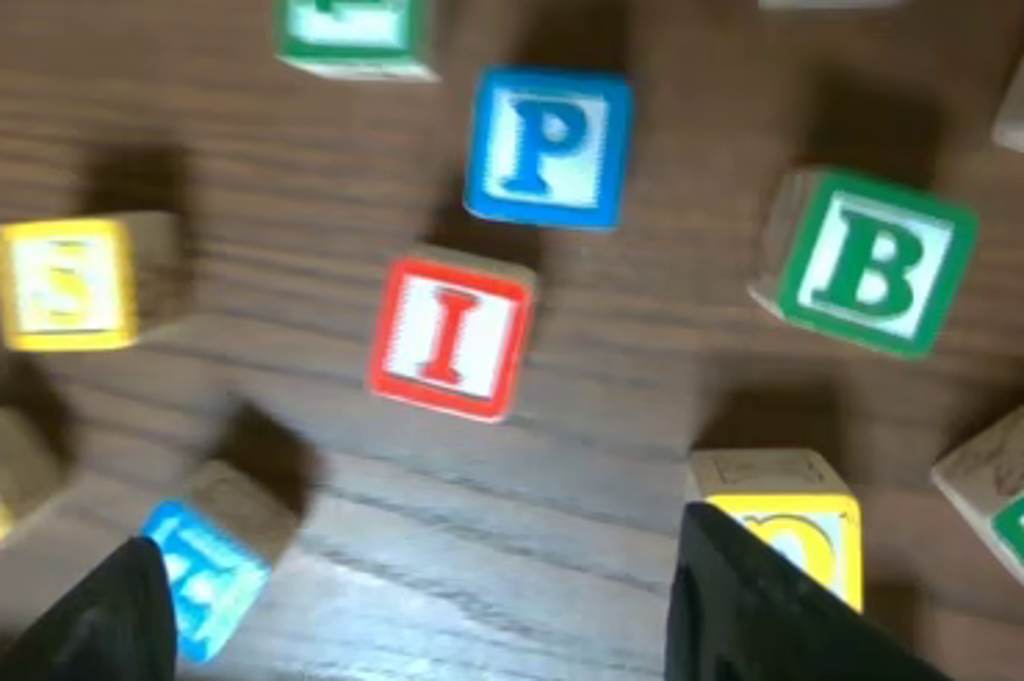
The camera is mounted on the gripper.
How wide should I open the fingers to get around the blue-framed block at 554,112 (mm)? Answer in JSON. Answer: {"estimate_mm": 32}
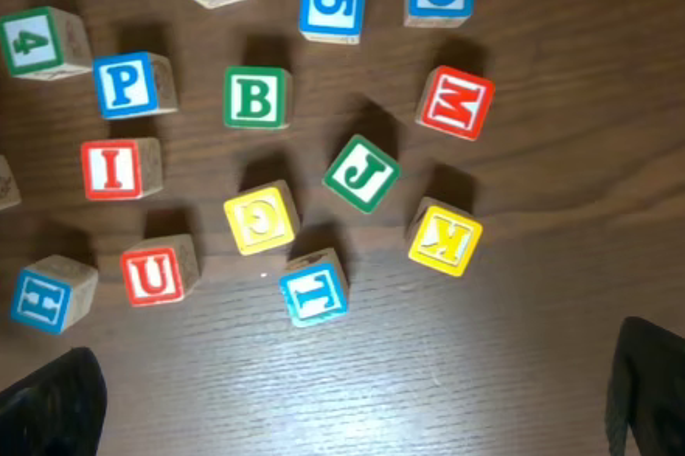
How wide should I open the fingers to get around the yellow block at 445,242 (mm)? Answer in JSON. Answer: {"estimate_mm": 31}
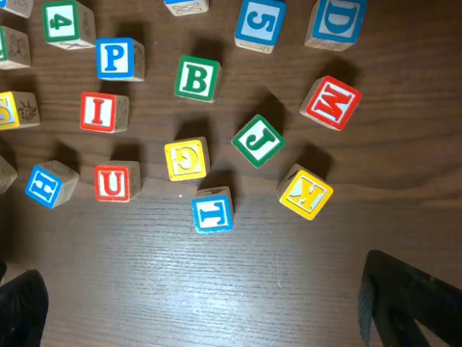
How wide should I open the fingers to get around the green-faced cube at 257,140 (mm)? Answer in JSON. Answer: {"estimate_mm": 31}
